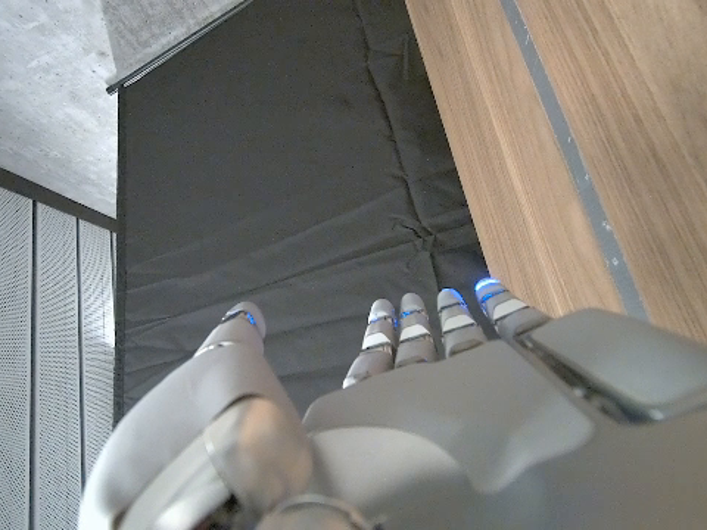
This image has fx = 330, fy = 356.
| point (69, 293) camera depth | 55.5 inches |
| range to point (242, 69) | 34.2 inches |
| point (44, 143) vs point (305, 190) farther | point (44, 143) |
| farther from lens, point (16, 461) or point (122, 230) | point (16, 461) |
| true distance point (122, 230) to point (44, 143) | 29.2 inches |
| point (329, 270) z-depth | 26.8 inches |
